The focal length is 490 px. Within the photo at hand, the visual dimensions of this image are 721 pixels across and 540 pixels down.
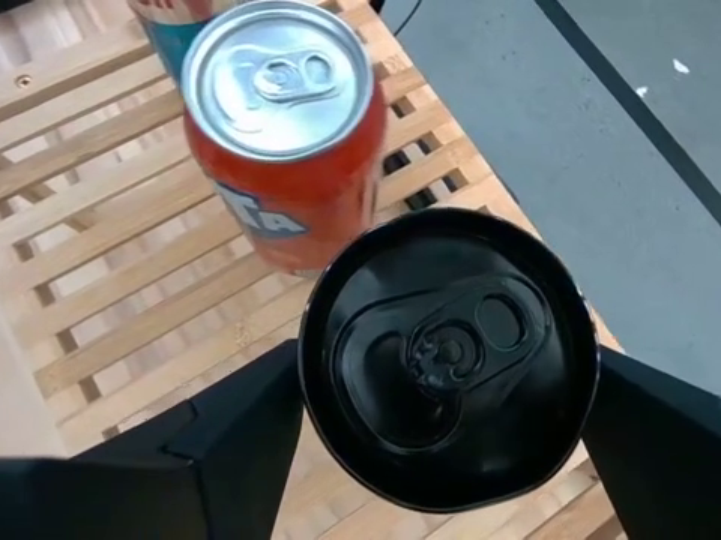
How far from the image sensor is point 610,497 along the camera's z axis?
0.280ft

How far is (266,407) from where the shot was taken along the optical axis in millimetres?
82

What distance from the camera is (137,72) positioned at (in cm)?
28.8

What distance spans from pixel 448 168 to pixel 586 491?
0.180 metres

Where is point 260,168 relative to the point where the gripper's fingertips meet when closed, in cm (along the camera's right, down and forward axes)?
(-4.7, -4.8, 3.4)

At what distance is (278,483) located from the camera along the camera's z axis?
89 mm

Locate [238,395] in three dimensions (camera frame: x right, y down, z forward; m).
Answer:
(-0.019, 0.020, 0.078)

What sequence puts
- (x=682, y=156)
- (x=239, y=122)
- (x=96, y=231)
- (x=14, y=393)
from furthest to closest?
(x=682, y=156) > (x=14, y=393) > (x=96, y=231) > (x=239, y=122)

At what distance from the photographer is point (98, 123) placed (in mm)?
278

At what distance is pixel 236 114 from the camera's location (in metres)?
0.142

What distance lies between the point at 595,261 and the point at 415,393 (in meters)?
1.303

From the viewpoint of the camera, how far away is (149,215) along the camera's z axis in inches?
10.39

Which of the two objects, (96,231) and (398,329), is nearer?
(398,329)

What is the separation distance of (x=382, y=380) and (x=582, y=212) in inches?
52.74

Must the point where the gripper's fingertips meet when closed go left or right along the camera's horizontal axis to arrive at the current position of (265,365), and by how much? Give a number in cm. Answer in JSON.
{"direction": "left", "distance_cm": 3.6}

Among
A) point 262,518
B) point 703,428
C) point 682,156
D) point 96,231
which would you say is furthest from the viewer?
point 682,156

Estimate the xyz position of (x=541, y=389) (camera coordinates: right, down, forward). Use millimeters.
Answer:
(35, 23, 92)

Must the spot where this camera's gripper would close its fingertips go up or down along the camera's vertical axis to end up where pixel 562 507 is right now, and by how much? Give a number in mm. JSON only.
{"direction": "down", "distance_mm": 94}

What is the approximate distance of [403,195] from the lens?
0.267 meters

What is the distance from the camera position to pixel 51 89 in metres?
0.285

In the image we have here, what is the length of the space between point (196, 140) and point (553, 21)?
1.622 m

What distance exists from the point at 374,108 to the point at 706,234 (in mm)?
1466

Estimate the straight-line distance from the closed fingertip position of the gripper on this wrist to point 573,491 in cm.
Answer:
16.9

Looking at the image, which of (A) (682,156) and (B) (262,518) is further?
(A) (682,156)

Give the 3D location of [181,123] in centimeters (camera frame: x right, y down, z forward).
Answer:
(-10.0, -8.2, 28.2)

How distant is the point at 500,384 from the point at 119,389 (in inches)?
8.15

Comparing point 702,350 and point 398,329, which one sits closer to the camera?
point 398,329
